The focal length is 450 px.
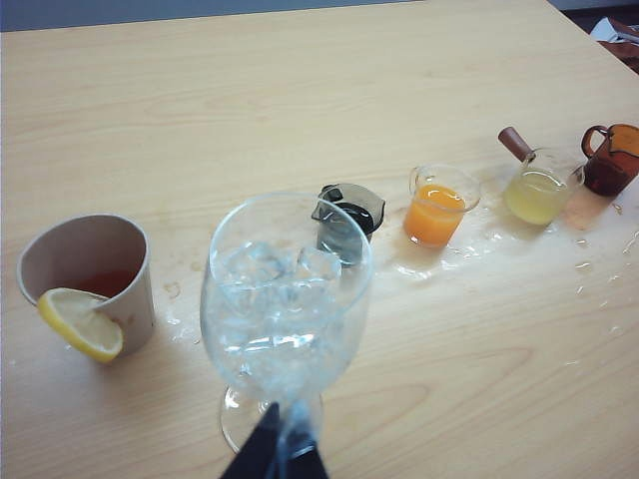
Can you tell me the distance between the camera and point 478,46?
0.692 meters

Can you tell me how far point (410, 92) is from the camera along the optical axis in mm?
600

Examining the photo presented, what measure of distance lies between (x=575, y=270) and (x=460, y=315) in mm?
141

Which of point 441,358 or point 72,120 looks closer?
point 441,358

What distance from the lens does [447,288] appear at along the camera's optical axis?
41.9cm

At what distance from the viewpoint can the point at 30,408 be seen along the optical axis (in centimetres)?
31.3

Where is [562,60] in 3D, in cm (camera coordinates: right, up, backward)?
(36.1, 27.8, -70.2)

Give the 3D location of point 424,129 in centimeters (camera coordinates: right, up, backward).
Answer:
(11.9, 13.7, -55.7)

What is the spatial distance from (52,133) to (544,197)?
511mm

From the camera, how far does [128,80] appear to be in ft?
1.770

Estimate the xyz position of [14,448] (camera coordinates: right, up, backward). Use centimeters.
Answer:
(-20.6, -13.7, -29.7)

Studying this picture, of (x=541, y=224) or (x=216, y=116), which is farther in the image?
(x=216, y=116)

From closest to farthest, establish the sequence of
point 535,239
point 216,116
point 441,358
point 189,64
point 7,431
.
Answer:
point 7,431 → point 441,358 → point 535,239 → point 216,116 → point 189,64

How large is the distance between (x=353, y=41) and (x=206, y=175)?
333mm

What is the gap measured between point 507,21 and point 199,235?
0.644 meters

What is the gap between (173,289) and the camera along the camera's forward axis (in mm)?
382

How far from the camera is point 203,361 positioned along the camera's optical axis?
1.146ft

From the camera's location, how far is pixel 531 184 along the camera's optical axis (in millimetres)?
474

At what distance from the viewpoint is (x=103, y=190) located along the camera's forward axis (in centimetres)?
43.8

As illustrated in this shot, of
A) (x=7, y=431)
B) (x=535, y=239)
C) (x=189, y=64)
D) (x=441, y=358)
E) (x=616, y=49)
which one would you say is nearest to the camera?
(x=7, y=431)

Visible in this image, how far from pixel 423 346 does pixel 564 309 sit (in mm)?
146

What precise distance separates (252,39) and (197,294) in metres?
0.404

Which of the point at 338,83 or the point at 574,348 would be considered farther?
the point at 338,83
